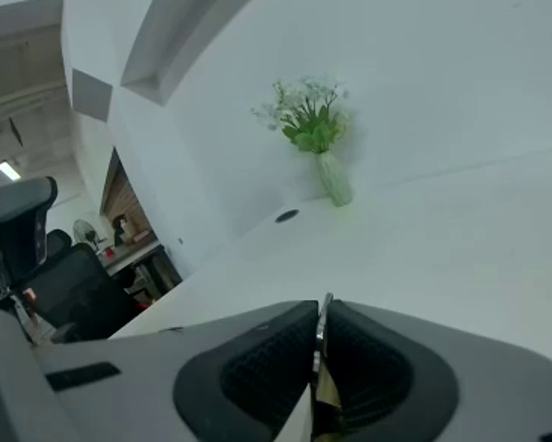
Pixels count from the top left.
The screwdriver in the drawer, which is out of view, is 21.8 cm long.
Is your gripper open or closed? My gripper looks closed, or nearly so, with its fingers together.
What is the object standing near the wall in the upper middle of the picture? It is a pale green vase holding white flowers and green leaves.
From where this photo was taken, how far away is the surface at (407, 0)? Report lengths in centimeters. 25.1 cm
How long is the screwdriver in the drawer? 21.8 cm.
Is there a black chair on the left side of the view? Yes, there is.
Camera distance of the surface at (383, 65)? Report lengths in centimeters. 34.6 cm
